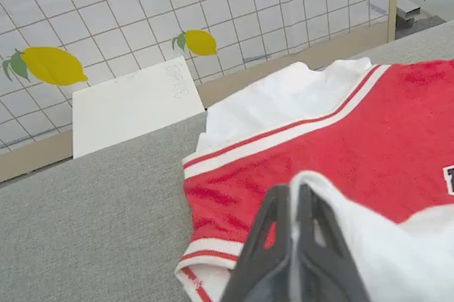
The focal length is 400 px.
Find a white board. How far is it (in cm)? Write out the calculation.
Position in the image: (143, 100)
Edge pixels: (74, 125), (194, 83)
Size in pixels = sqrt((194 - 74)^2 + (125 - 83)^2) = 127 px
True size: about 22.4 cm
Distance from the camera = focal length * true size / size in pixels = 400 * 22.4 / 127 = 70.6 cm
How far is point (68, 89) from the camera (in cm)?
75.2
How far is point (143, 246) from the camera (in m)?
0.233
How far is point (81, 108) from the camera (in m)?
0.734
